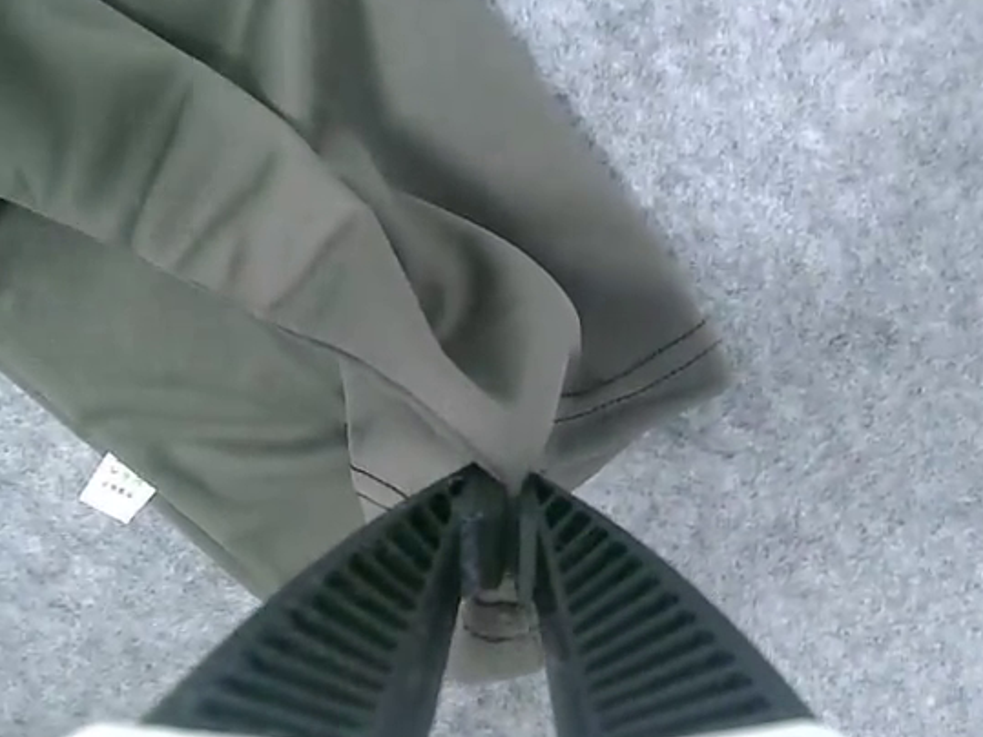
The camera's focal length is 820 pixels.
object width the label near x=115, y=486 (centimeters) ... 1.6
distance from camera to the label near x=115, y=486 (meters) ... 0.226
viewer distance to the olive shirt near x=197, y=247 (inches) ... 7.5
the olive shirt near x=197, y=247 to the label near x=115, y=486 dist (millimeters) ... 80
